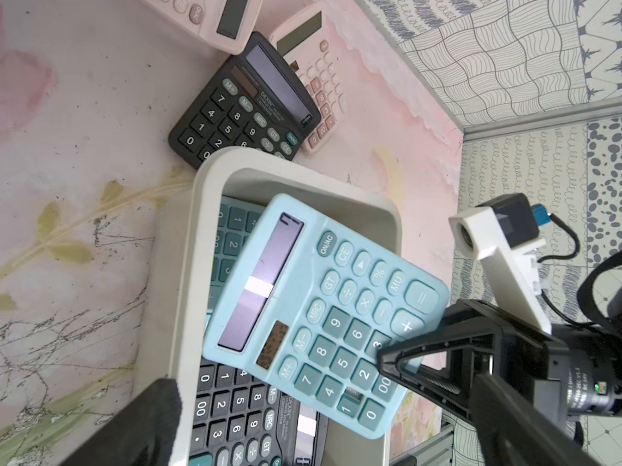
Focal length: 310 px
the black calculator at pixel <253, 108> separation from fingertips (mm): 304
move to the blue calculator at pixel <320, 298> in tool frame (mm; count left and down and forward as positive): [+4, +58, +110]
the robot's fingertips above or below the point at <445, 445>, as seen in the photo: above
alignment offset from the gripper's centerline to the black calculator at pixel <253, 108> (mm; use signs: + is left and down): [+79, -36]
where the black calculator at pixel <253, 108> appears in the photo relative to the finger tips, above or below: above
